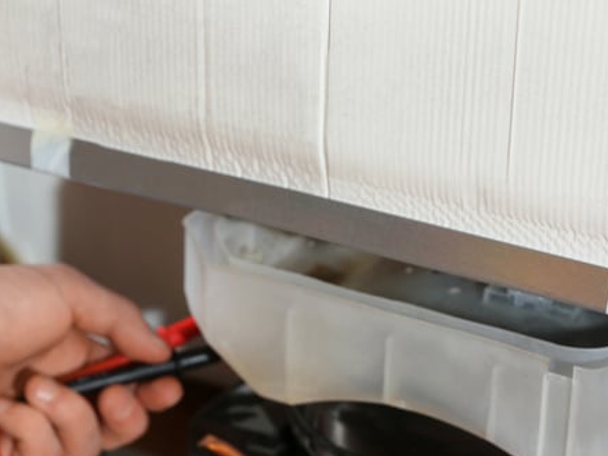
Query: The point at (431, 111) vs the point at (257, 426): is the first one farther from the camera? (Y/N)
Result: N.
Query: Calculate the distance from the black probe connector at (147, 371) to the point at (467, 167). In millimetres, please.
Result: Roughly 205 mm in a straight line.
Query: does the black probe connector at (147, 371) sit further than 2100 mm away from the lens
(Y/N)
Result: N.
